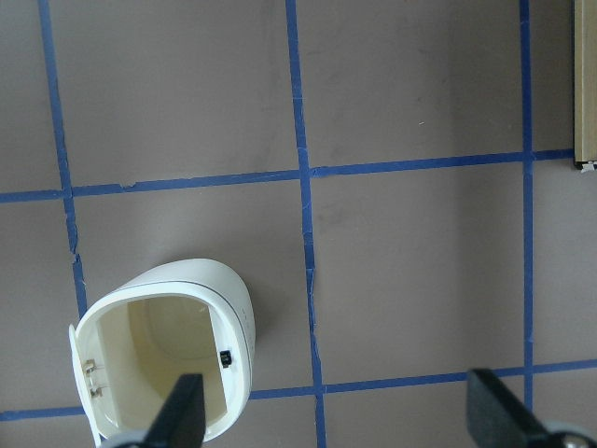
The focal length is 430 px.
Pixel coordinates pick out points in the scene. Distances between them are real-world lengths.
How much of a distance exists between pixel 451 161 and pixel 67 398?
0.484 m

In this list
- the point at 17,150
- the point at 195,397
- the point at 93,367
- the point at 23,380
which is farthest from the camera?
the point at 23,380

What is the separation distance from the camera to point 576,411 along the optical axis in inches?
19.51

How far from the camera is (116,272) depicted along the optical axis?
17.79 inches

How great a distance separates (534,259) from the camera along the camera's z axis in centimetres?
47.0

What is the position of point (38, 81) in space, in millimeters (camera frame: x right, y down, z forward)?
(-261, -137, 422)

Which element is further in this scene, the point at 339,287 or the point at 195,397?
the point at 339,287

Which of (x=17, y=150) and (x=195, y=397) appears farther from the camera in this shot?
(x=17, y=150)

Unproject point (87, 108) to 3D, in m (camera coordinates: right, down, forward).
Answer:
(-0.217, -0.112, 0.430)

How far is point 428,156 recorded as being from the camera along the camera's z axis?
45.1cm

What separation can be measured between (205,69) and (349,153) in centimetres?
16.7

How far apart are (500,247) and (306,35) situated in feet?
0.991

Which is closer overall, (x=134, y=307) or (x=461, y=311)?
(x=134, y=307)

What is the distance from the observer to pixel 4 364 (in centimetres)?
45.9

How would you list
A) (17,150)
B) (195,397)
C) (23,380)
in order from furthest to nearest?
(23,380)
(17,150)
(195,397)

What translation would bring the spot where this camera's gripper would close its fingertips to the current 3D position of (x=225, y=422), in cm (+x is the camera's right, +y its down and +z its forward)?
(-7.2, 9.7, 17.7)

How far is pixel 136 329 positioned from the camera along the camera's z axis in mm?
442

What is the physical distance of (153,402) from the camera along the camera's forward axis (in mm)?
385

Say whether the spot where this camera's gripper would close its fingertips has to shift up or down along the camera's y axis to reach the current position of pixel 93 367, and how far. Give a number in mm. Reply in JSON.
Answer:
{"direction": "down", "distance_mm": 48}

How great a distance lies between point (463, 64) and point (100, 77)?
36.5 cm

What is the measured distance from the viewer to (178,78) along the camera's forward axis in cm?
43.0

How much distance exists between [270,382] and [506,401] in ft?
1.272

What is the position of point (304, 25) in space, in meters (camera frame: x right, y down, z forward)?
(0.000, -0.195, 0.429)

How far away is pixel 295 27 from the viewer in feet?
1.407

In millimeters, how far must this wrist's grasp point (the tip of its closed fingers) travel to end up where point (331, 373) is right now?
336

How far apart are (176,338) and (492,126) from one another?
0.401 meters

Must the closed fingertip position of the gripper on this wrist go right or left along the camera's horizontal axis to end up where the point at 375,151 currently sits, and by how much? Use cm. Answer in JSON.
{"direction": "right", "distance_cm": 6.3}
